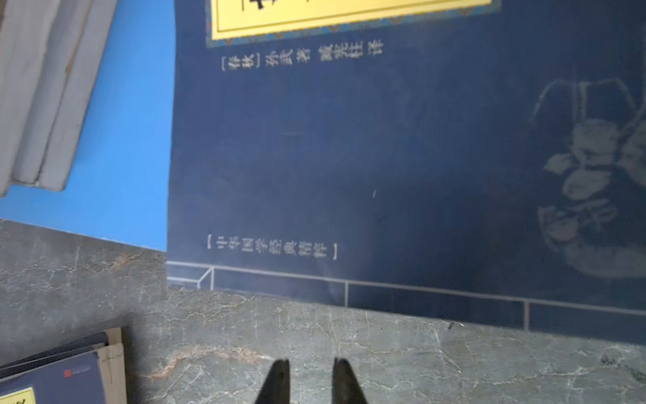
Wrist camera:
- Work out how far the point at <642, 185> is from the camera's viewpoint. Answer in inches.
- I'd say 3.3 inches.
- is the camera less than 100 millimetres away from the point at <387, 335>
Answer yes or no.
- No.
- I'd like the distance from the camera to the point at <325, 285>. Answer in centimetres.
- Somewhere near 10.7 centimetres.
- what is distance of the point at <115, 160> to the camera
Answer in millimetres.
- Roughly 158 millimetres.
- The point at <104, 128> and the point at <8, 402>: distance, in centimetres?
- Estimated: 28.4 centimetres.
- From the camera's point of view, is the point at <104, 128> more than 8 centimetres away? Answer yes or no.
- Yes.
